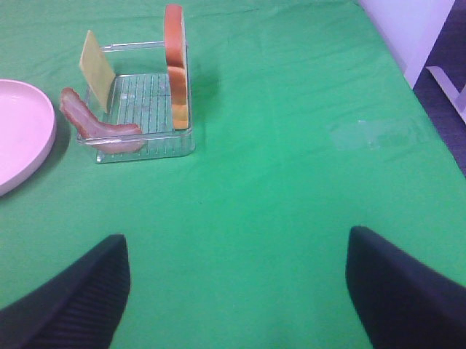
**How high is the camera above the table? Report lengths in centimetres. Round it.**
approx. 35 cm

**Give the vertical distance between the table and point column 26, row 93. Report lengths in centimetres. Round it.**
approx. 2 cm

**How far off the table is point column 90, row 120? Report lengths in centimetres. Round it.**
approx. 4 cm

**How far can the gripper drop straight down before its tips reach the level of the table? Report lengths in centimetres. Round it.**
approx. 24 cm

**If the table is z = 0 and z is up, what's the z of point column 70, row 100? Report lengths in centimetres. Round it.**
approx. 8 cm

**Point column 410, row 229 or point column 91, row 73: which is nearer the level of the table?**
point column 410, row 229

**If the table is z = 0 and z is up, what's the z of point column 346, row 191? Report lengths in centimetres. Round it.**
approx. 0 cm

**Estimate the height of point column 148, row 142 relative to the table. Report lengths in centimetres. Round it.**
approx. 2 cm

